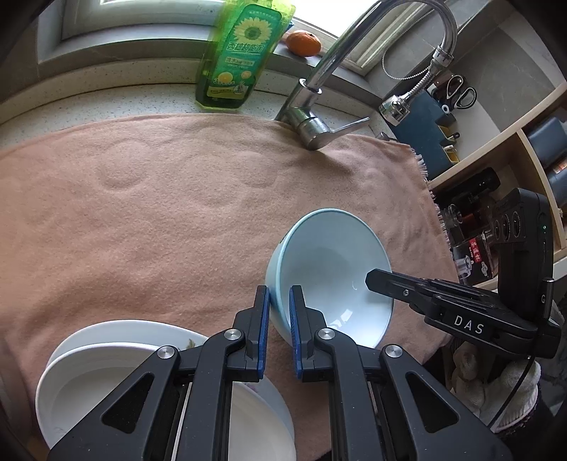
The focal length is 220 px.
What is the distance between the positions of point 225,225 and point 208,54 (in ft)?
0.824

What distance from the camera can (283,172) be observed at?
0.248m

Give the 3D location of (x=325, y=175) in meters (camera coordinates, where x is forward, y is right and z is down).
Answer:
(0.282, 0.061, -0.081)

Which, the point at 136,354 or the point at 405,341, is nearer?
the point at 136,354

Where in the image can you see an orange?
(303, 43)

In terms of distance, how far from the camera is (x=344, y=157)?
313 millimetres

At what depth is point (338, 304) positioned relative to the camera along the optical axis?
172 mm

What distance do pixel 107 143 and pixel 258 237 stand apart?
196 mm

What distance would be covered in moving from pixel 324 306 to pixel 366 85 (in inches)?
23.29

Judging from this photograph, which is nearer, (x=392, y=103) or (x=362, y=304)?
(x=362, y=304)

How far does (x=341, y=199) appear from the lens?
0.282 metres

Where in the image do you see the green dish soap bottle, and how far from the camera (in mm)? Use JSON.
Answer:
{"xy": [241, 57], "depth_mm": 214}

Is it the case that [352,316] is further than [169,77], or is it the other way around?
[169,77]

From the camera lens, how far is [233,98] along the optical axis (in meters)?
0.282

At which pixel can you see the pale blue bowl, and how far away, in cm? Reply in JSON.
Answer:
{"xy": [329, 273], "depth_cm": 17.7}

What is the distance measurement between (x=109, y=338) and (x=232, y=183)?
6.96 inches

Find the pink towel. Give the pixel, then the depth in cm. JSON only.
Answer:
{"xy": [159, 212], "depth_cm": 16.7}

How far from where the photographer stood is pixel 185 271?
0.160 metres

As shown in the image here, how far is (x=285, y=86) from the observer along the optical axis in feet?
1.204

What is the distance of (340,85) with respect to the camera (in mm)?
408

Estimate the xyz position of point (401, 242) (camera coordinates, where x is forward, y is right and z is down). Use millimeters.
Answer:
(314, 197, 11)

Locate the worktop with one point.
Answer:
[88, 103]

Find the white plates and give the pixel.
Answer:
(106,372)
